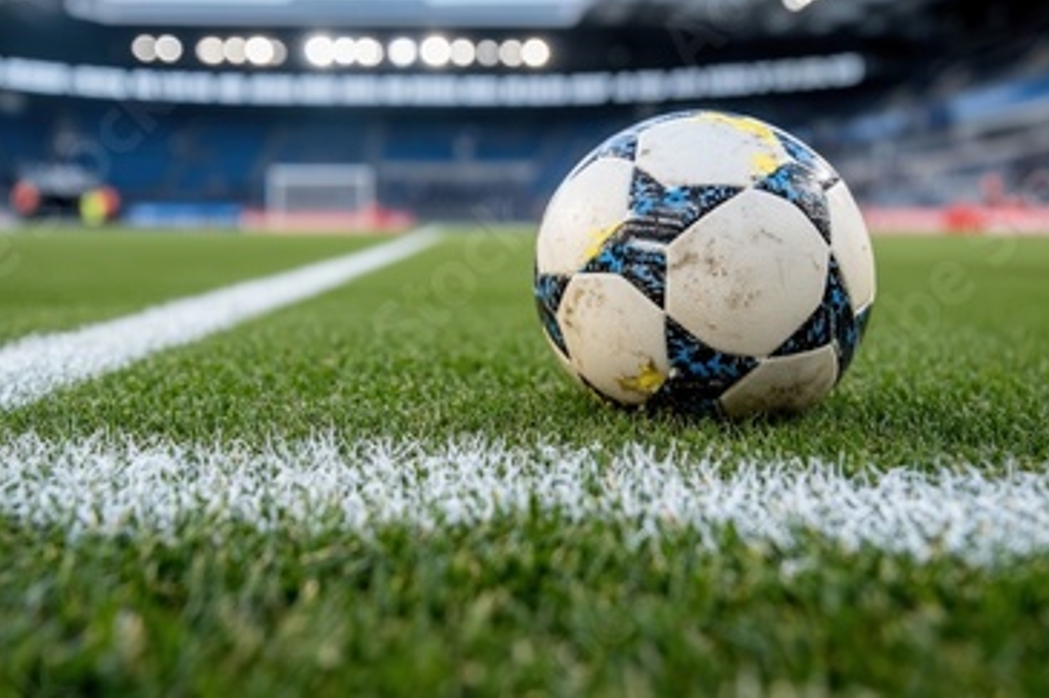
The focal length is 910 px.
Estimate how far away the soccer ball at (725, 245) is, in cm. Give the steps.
Edges: (534, 262), (876, 264)
Real size ~ 21.6 cm
Apparent size = sqrt((876 - 534)**2 + (264 - 262)**2) = 342 px
Depth = focal length * real size / apparent size = 910 * 21.6 / 342 = 57.5 cm
